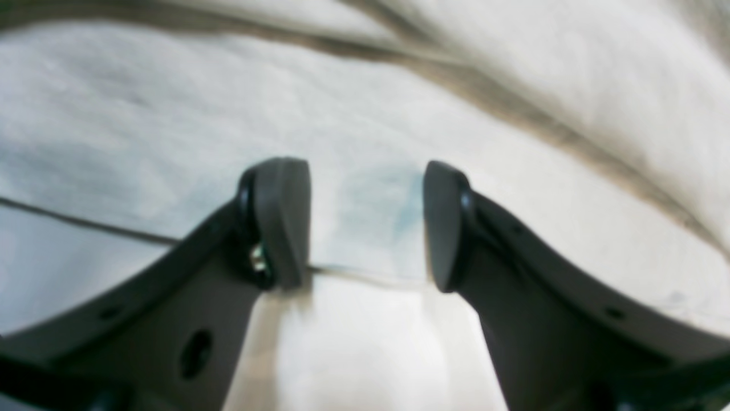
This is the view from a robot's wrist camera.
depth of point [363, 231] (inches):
4.7
